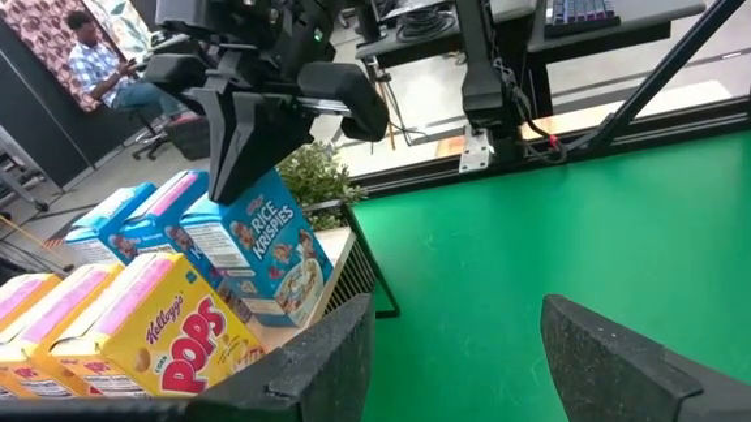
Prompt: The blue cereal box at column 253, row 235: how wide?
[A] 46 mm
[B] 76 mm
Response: [B]

